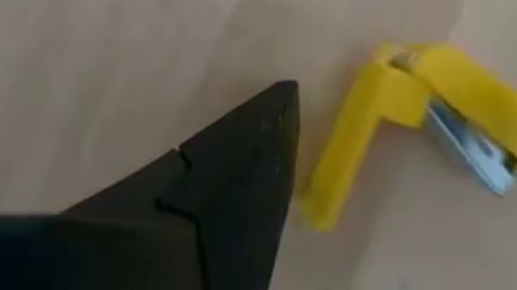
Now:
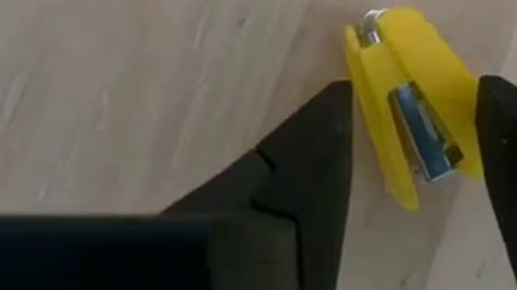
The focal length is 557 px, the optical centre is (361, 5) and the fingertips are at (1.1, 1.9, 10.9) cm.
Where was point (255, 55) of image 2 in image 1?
[182, 43]
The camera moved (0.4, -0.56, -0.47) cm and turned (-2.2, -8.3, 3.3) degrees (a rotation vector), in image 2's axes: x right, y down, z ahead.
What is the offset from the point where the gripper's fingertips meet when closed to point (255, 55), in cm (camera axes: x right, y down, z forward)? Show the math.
Match in image 1: (182, 43)
Lens distortion: small
Without the rotation = (182, 43) rotated by (2.2, 8.3, -3.3) degrees = (270, 28)
Parallax in y = 28 - 55 = -27 px
Pixels from centre = 28 - 5 = 23 px
Depth = (focal length * move down - pixels from centre * move ahead) / parallax = (557 * (-0.56) - 23 * (-0.47)) / (-27) = (-311.92 - (-10.81)) / (-27) = -301.11 / (-27) = 11.2 cm
Right of the camera = (x - centre x) * depth / focal length = (255 - 361) * 11.2 / 557 = -2.1 cm
Down from the camera = (y - centre y) * depth / focal length = (55 - 5) * 11.2 / 557 = 1.0 cm
Offset = (right, down, depth) - fingertips = (-2.1, 1.0, 11.2) - (1.1, 1.9, 10.9) = (-3.2, -0.9, 0.3) cm
Between the fingers? maybe
